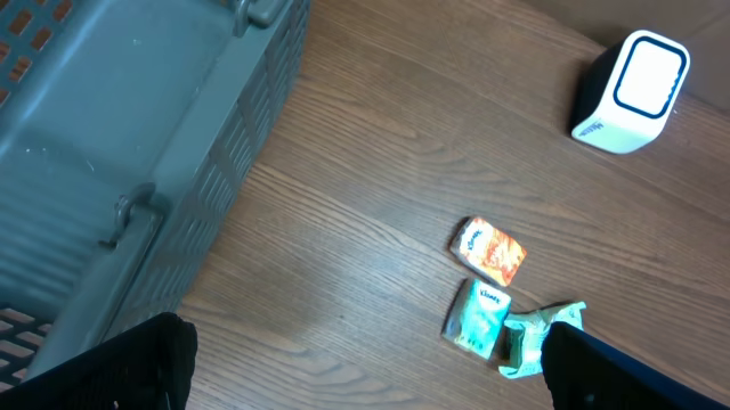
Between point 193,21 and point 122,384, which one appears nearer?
point 122,384

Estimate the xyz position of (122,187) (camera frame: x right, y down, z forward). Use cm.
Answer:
(-25.0, -1.9, 37.6)

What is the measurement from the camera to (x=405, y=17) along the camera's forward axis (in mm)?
485

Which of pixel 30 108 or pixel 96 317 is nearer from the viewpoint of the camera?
pixel 96 317

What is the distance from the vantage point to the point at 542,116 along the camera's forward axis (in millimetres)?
494

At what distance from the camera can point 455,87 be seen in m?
0.480

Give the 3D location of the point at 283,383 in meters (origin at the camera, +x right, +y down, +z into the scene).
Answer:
(-0.089, 0.189, 0.393)

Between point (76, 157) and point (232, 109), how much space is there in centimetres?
27.4

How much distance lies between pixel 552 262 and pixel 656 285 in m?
0.152

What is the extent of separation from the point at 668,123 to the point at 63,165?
0.760 m

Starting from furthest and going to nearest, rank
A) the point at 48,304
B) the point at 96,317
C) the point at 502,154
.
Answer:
the point at 502,154 > the point at 48,304 > the point at 96,317

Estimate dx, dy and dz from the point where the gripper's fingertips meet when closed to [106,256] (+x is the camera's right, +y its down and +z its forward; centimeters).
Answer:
(-11.7, -1.1, 7.2)

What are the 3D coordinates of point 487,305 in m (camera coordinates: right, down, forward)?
(0.135, 0.111, 0.413)

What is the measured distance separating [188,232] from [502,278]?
12.89 inches

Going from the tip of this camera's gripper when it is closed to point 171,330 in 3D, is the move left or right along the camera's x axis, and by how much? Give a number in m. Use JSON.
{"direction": "left", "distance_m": 0.047}

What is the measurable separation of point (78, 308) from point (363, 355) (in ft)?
0.994

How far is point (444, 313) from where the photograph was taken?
432mm

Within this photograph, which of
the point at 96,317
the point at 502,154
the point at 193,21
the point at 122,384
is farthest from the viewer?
the point at 502,154

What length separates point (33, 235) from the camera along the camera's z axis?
1.165 ft

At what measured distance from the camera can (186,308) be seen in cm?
38.9

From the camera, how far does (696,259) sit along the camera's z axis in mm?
498

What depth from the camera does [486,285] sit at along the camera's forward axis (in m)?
0.419

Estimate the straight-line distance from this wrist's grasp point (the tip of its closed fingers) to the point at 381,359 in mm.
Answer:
346

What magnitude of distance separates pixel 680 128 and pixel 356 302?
52.5cm

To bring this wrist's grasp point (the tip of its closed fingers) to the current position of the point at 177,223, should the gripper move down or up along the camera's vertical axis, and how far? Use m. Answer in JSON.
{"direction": "up", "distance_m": 0.023}

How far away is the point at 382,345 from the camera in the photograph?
41.5 centimetres

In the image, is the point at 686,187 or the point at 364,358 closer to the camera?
the point at 364,358
